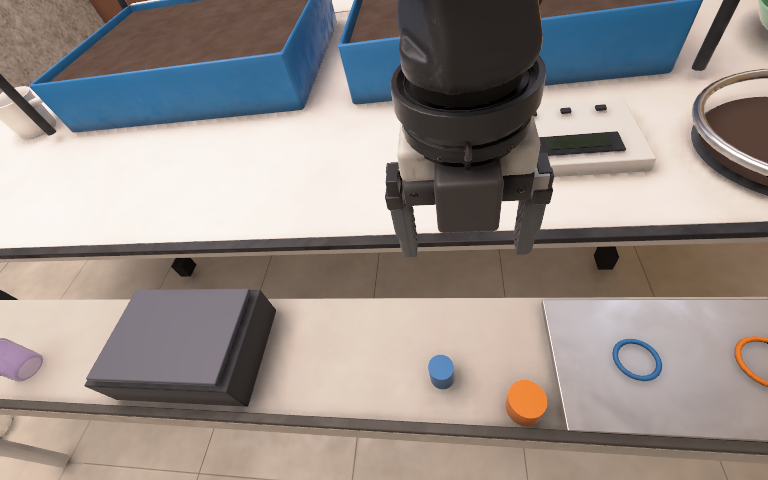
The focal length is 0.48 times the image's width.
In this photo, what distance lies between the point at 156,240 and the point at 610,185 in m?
0.812

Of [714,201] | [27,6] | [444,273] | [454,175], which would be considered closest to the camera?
[454,175]

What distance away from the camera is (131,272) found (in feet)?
5.342

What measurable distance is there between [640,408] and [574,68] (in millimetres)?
667

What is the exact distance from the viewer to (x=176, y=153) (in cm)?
89.5

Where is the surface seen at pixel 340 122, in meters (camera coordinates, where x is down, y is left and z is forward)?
(-0.268, 0.099, 0.864)

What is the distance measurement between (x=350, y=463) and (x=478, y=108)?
1109mm

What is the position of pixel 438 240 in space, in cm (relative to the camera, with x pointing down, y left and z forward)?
(0.1, -8.5, 59.1)

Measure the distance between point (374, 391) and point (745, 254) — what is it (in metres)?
1.409

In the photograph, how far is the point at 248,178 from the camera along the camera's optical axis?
79.0cm

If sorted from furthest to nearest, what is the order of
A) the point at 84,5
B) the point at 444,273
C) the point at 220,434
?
the point at 84,5 → the point at 444,273 → the point at 220,434

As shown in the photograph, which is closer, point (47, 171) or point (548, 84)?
point (548, 84)

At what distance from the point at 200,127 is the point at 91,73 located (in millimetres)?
316

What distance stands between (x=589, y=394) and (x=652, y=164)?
0.406m

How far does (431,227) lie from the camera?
627 mm

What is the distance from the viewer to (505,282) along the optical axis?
130.6 centimetres

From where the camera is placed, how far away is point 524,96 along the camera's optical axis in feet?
0.509

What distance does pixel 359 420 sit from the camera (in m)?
0.448

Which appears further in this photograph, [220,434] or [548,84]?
[220,434]

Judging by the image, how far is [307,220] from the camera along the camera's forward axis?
684 mm

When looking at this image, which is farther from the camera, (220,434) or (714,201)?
(220,434)

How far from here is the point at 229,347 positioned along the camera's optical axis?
0.469 meters

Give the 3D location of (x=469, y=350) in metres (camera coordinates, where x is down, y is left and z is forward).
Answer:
(0.142, -0.110, 0.488)
